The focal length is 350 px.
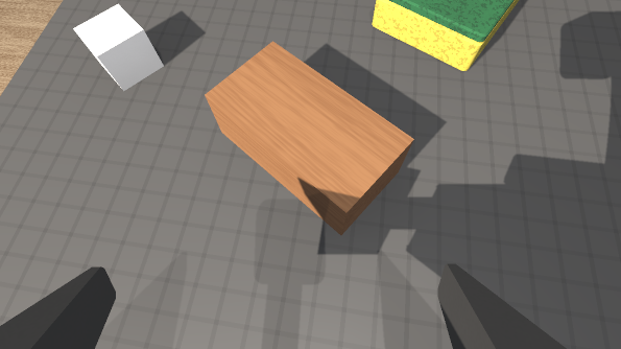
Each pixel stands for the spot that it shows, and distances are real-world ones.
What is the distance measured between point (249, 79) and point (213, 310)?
0.119 m

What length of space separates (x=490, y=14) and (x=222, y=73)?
170mm

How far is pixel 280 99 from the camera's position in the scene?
17.9 cm

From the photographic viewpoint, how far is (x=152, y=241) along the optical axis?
0.609 ft

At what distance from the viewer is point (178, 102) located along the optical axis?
224 mm

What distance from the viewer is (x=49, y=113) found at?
223 millimetres

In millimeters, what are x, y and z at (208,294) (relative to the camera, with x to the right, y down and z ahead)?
(-51, 60, 174)

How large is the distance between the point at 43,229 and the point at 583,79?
1.103 ft

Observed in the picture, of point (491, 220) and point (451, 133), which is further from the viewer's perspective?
point (451, 133)

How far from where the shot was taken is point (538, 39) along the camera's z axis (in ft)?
0.794

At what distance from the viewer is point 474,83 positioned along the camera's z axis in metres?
0.227

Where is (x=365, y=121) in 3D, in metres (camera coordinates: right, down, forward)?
(0.027, -0.026, 0.172)

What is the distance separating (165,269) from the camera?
17.9cm

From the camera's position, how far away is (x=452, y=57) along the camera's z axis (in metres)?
0.226

